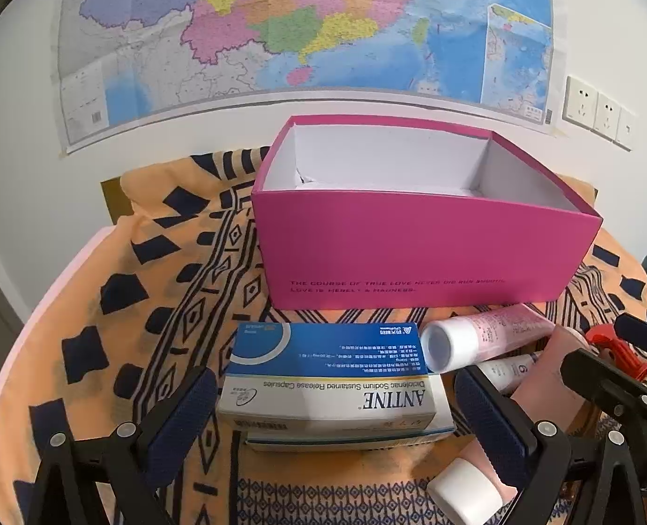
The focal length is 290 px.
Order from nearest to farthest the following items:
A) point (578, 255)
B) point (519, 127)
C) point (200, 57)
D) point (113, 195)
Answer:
point (578, 255) < point (200, 57) < point (519, 127) < point (113, 195)

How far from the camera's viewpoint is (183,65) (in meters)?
0.33

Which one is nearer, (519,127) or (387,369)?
(387,369)

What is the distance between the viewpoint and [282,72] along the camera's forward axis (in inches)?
13.64

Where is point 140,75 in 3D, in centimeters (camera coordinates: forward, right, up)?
(32.8, -30.2, 31.3)

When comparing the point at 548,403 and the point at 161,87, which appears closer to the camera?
the point at 548,403

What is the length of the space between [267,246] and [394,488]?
0.17 meters

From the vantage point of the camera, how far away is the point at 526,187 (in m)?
0.28

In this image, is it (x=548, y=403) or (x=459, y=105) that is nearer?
(x=548, y=403)

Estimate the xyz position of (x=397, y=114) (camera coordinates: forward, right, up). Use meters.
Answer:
(0.377, 0.106, 0.220)

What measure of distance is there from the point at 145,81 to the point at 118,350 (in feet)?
1.36

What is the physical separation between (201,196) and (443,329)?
408mm

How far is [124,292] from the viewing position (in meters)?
0.25

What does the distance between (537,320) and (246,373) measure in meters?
0.22

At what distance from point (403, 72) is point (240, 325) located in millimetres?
391

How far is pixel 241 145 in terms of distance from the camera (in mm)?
413

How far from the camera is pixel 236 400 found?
0.411ft

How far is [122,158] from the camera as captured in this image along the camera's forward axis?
0.41 m

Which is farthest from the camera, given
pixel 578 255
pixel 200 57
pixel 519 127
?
pixel 519 127

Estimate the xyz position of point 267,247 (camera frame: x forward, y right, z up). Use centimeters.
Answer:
(19.2, -3.7, 1.0)

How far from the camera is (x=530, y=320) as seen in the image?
179 millimetres

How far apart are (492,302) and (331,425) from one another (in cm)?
18.9

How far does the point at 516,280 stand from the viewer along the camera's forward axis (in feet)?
0.68
